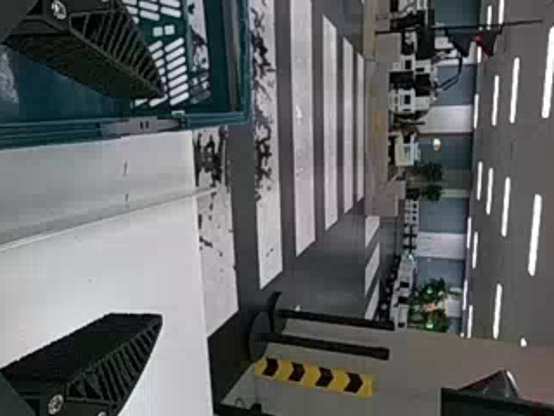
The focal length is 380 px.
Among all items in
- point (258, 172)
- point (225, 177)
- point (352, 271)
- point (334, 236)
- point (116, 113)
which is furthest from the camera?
point (352, 271)

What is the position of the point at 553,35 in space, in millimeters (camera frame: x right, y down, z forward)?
(3848, -2408, 4915)

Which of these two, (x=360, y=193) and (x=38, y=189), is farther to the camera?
(x=360, y=193)

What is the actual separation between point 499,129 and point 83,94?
10.079 m

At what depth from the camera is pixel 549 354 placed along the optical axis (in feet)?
8.332

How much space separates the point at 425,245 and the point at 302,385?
39.977 ft

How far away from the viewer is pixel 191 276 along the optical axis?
0.583 meters

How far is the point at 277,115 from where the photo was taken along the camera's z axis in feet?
9.136

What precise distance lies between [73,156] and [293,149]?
9.140 ft

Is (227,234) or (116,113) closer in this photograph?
(116,113)

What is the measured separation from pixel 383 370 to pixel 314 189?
71.48 inches

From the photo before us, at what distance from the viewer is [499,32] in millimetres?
5278

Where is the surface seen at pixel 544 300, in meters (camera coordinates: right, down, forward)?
(3.696, 1.284, 4.905)

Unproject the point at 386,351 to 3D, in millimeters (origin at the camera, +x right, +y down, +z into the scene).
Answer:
(669, 868, 2234)

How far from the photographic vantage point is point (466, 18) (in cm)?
1164.7

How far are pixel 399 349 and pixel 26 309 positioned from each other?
9.092 ft

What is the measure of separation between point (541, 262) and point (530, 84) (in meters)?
3.126

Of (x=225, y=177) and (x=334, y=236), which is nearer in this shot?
(x=225, y=177)

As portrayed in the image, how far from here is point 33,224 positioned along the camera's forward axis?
1.167 ft

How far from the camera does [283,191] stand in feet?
9.656

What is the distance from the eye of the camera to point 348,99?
16.447 ft

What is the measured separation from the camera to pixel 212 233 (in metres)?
2.042

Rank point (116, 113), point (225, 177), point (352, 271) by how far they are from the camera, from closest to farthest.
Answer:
point (116, 113), point (225, 177), point (352, 271)
